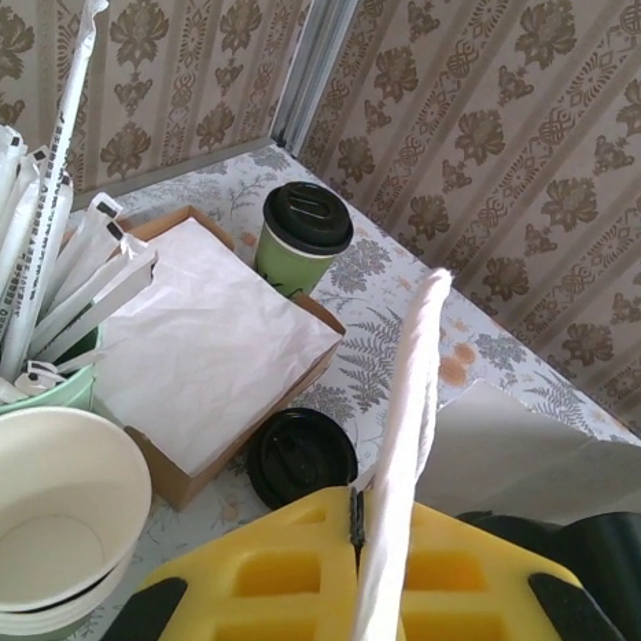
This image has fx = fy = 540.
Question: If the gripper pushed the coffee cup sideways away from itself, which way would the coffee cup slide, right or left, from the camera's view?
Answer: Left.

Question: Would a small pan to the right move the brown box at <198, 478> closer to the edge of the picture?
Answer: Yes.

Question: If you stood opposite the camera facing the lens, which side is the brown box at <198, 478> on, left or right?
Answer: Right.

